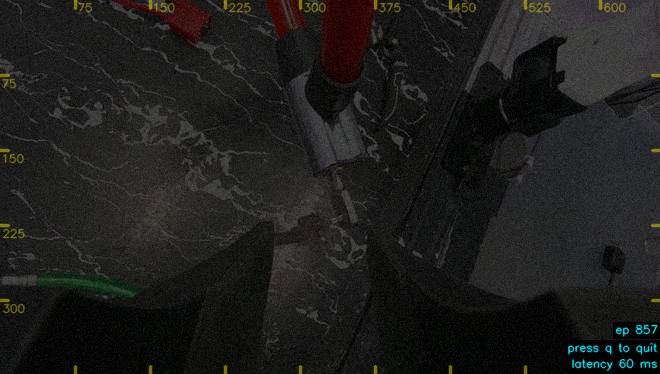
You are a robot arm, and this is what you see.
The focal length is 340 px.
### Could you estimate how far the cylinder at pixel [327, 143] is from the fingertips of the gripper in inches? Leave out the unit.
1.6

